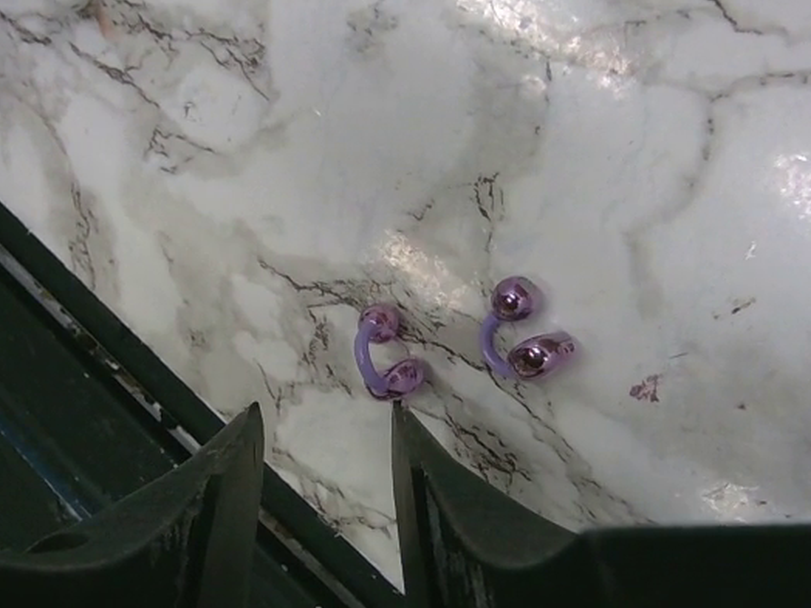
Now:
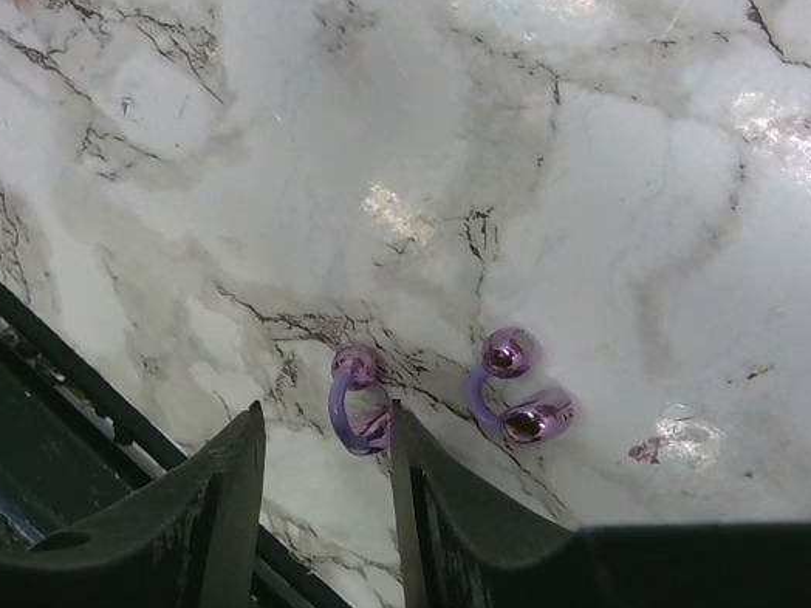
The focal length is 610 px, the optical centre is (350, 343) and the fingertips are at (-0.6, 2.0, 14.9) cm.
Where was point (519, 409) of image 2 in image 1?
[524, 344]
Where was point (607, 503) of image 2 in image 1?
[613, 444]
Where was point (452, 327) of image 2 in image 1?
[465, 283]
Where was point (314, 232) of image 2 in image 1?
[345, 206]
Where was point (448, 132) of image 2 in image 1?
[458, 111]
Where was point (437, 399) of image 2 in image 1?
[453, 352]
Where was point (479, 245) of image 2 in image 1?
[487, 207]
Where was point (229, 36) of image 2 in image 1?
[276, 44]
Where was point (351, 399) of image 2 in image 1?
[376, 358]
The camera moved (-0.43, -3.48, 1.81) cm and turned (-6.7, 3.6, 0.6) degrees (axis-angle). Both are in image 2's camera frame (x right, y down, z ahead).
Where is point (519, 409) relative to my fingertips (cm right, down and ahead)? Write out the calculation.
Same point in image 1: (524, 344)
Lens distortion: small
Without the rotation = (524, 344) rotated by (6.7, -3.6, -0.6) degrees = (484, 271)
Shift in y = 271 − 409 = -138 px
Pixels from centre = 271 − 343 = -72 px
Depth = (focal length × move down − pixels from centre × move ahead) ÷ shift = (610 × (-3.48) − (-72) × 1.81) ÷ (-138) = (-2122.8 − (-130.32)) ÷ (-138) = -1992.48 ÷ (-138) = 14.4 cm
Right of the camera = (x − centre x) × depth ÷ focal length = (519 − 350) × 14.4 ÷ 610 = 4.0 cm
Down from the camera = (y − centre y) × depth ÷ focal length = (409 − 343) × 14.4 ÷ 610 = 1.6 cm
Offset = (right, down, depth) − fingertips = (4.0, 1.6, 14.4) − (-0.6, 2.0, 14.9) = (4.6, -0.4, -0.5) cm
Would the fingertips close on that exact spot? maybe
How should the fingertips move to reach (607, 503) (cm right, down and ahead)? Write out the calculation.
Same point in image 1: (613, 444)
Lens distortion: small
Without the rotation = (613, 444) rotated by (6.7, -3.6, -0.6) degrees = (566, 368)
Shift in y = 368 − 503 = -135 px
Pixels from centre = 368 − 343 = 25 px
Depth = (focal length × move down − pixels from centre × move ahead) ÷ shift = (610 × (-3.48) − 25 × 1.81) ÷ (-135) = (-2122.8 − 45.25) ÷ (-135) = -2168.05 ÷ (-135) = 16.1 cm
Right of the camera = (x − centre x) × depth ÷ focal length = (607 − 350) × 16.1 ÷ 610 = 6.8 cm
Down from the camera = (y − centre y) × depth ÷ focal length = (503 − 343) × 16.1 ÷ 610 = 4.2 cm
Offset = (right, down, depth) − fingertips = (6.8, 4.2, 16.1) − (-0.6, 2.0, 14.9) = (7.4, 2.2, 1.2) cm
Would the fingertips close on that exact spot? no
